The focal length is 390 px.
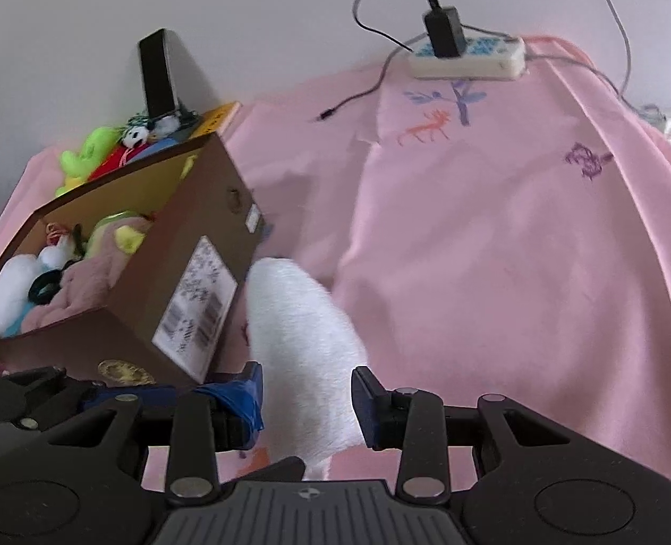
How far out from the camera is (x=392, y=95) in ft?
1.680

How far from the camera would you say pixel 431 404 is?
8.9cm

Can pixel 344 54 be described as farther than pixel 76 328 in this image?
Yes

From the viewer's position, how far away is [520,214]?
0.294m

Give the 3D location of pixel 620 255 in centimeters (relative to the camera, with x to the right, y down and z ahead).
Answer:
(20.8, -1.2, 23.4)

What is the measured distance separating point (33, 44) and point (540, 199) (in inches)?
38.86

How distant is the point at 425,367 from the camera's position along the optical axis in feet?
0.785

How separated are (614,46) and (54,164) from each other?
121.1cm

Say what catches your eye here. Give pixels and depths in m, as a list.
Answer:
- pink printed cloth [498,248]: 0.281 m
- brown cardboard box [184,270]: 0.272 m
- upright black slab [158,70]: 0.599 m
- white barcode label [195,309]: 0.278 m
- gold round emblem [123,372]: 0.252 m
- white plush [6,299]: 0.318 m

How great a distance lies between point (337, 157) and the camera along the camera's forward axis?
44.4cm

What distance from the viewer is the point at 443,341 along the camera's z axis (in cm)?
24.7

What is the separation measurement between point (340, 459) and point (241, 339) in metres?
0.133

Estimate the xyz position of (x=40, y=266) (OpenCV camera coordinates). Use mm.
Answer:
(-337, -7, 363)

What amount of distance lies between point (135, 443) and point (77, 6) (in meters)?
0.857

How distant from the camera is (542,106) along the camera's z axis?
38.5 cm

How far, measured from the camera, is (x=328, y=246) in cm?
34.4

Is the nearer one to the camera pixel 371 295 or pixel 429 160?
pixel 371 295

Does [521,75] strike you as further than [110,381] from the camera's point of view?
Yes
